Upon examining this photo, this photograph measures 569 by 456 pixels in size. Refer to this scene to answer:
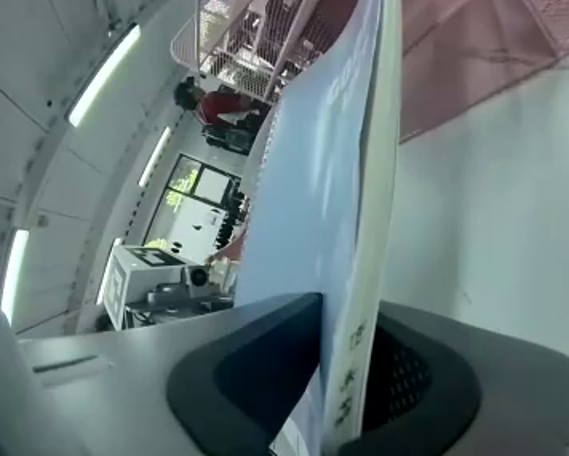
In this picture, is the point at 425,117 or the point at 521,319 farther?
the point at 425,117

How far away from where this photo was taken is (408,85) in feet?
0.554

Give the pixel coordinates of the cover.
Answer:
[349, 146]

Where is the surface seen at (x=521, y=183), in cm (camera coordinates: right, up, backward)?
(14.8, 2.2, -10.5)

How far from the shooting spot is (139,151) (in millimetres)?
3888

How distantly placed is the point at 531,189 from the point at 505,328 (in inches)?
3.39

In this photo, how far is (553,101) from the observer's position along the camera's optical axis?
0.264ft

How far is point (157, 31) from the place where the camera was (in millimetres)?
2649

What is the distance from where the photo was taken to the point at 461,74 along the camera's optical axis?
0.131 m

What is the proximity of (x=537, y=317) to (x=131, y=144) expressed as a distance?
16.005 feet

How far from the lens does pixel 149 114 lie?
388.8 centimetres

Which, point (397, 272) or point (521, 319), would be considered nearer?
point (521, 319)

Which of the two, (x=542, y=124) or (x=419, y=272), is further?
(x=419, y=272)

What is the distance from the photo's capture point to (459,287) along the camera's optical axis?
14.1cm

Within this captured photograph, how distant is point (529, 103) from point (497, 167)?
5.4 centimetres

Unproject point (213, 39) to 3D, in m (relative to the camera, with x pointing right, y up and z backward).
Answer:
(-0.079, 0.179, -0.194)

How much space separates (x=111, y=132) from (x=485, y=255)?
4.213 m

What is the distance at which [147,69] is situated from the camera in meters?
3.093
